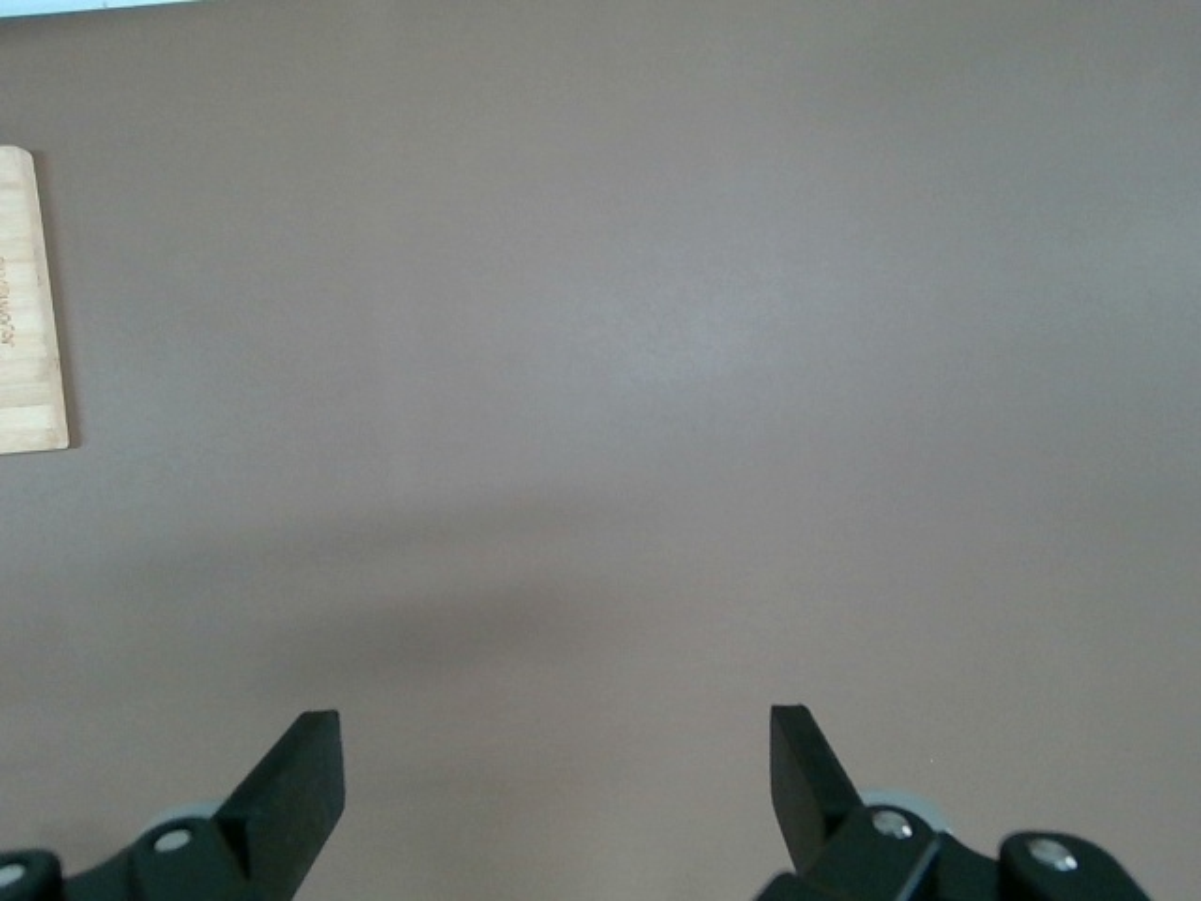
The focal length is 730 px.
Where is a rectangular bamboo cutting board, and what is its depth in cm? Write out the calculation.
Location: (30, 374)
Edges: (34, 173), (34, 449)
Size in the image = 449 − 173 = 276 px
Physical size ≈ 21.9 cm
Depth = focal length × physical size / size in the image = 730 × 21.9 / 276 = 57.9 cm
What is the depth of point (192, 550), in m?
0.60
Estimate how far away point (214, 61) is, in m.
0.57
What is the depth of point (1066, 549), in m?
0.62
